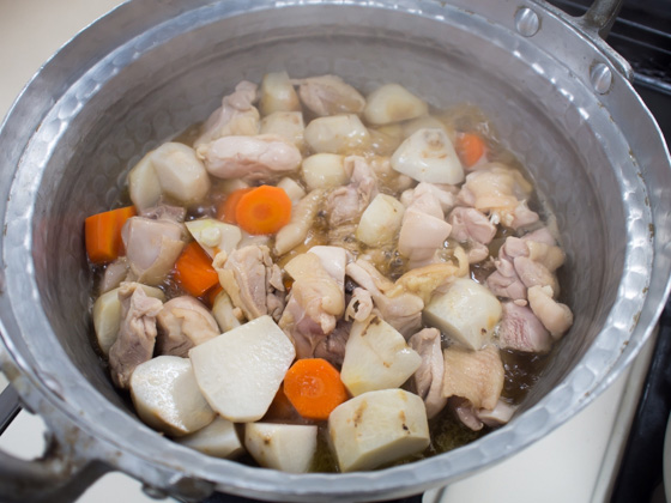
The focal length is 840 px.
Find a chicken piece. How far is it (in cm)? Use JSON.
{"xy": [133, 333], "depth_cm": 39.3}
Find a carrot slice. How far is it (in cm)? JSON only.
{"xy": [314, 388], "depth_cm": 39.3}
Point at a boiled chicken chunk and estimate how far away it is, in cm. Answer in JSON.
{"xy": [251, 157], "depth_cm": 45.5}
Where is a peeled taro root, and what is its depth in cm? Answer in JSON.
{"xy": [378, 429], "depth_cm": 36.9}
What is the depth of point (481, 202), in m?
0.447
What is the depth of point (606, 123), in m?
0.414
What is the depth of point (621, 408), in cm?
44.8
